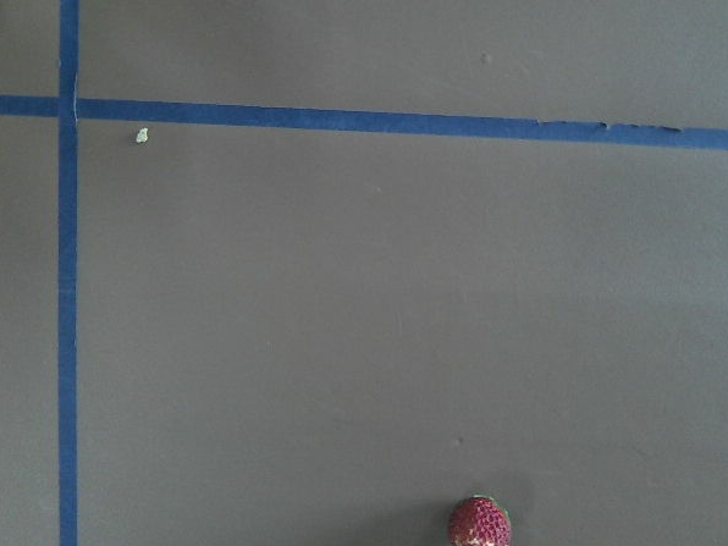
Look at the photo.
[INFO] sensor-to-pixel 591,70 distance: 10.6 inches.
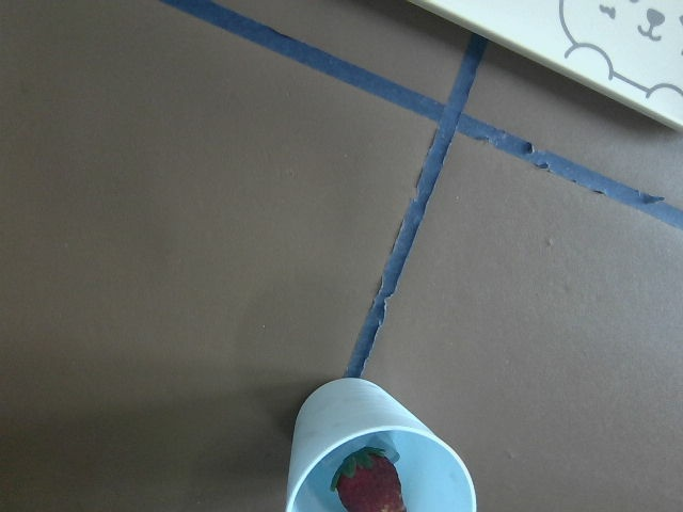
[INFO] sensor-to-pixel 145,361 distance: 10.0 inches.
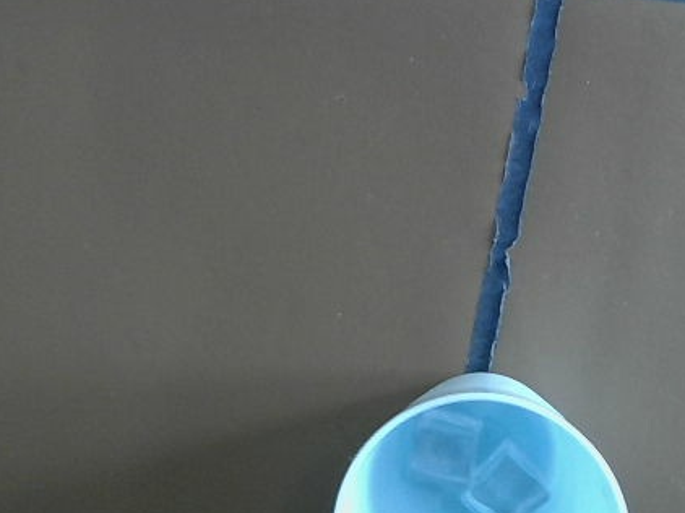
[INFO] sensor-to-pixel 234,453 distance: 11.6 inches.
